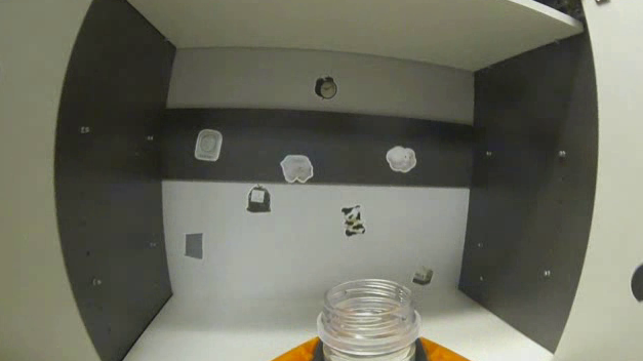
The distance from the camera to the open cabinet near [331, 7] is 32 cm.
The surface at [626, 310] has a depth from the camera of 17 cm.
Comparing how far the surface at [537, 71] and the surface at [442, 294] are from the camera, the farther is the surface at [442, 294].
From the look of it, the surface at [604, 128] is 22 cm from the camera.
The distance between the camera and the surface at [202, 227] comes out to 47 cm.
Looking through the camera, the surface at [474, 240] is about 47 cm away.
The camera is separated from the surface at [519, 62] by 37 cm.
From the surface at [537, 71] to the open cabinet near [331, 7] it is 27 cm.
